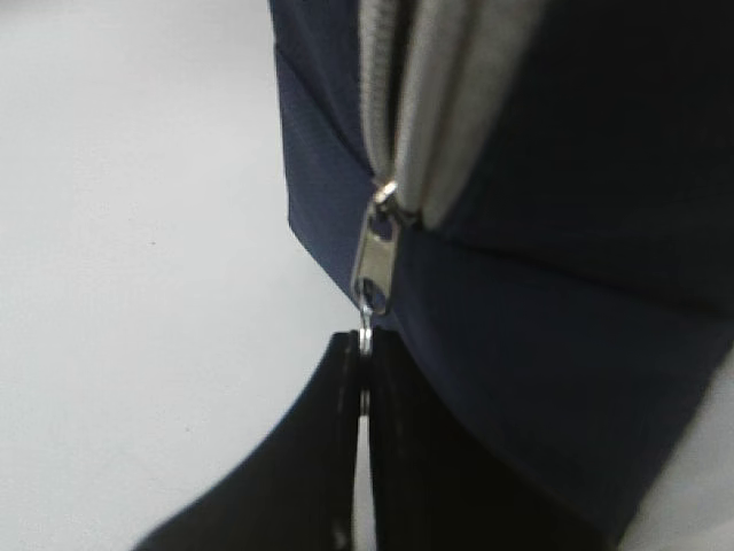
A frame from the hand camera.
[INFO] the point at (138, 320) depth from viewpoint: 20.2cm.
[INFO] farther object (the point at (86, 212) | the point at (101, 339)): The point at (86, 212).
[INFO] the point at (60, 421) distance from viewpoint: 18.2cm.
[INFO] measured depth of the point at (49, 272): 21.5cm.
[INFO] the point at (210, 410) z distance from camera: 18.2cm.
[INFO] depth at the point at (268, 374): 18.8cm.
